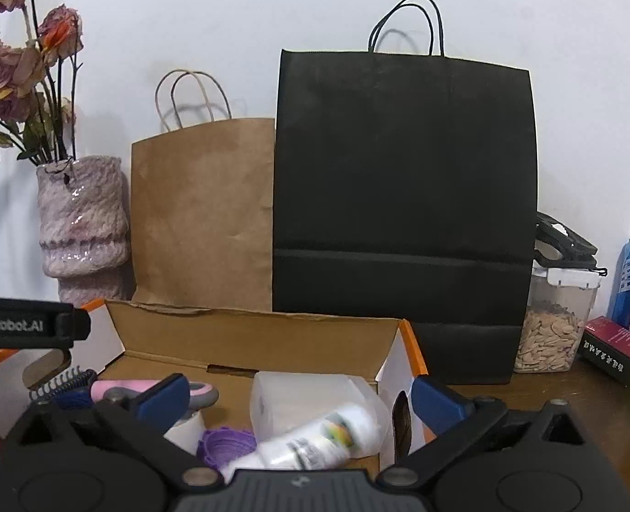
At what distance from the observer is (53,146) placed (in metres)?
0.330

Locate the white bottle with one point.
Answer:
(324, 438)

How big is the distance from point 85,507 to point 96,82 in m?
0.601

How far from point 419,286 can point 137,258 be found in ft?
1.150

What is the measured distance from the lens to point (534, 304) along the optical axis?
1.009 feet

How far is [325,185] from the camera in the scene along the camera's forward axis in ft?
1.012

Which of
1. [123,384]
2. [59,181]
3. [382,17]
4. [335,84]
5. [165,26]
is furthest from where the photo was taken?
[165,26]

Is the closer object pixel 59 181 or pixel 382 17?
pixel 59 181

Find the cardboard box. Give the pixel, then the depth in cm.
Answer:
(255,337), 32.1 cm

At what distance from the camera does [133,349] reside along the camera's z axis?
1.134 feet

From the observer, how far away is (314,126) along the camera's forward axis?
11.91 inches

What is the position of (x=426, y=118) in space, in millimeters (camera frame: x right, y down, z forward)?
(104, -130, 287)

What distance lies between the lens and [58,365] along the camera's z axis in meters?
0.248

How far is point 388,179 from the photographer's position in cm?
30.0

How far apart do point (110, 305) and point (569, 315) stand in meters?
0.526

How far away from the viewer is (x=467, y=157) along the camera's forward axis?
0.285 m

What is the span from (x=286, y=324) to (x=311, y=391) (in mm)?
98

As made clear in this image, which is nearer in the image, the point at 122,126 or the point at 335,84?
the point at 335,84

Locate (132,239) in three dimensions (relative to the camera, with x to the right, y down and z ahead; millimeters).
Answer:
(-245, -27, 413)
